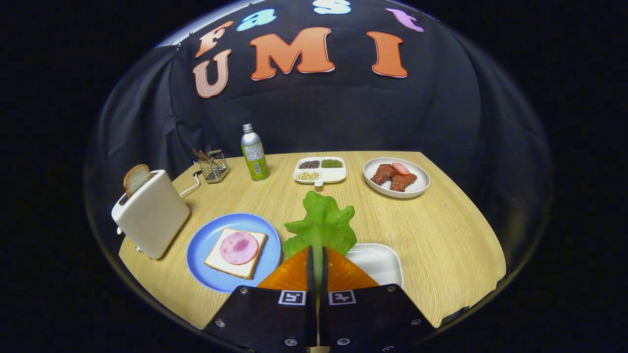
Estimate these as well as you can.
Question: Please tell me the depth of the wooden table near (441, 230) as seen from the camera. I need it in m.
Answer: 0.264

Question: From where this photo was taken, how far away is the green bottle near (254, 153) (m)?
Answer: 0.447

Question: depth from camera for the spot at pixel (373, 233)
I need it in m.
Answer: 0.295

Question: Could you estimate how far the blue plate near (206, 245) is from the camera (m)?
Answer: 0.249

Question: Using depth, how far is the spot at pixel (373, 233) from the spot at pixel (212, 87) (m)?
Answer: 1.011

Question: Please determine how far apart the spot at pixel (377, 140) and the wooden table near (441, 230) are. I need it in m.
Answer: 0.537

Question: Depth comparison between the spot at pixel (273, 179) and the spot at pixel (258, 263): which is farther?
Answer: spot at pixel (273, 179)

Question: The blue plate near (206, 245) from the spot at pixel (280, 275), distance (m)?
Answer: 0.273

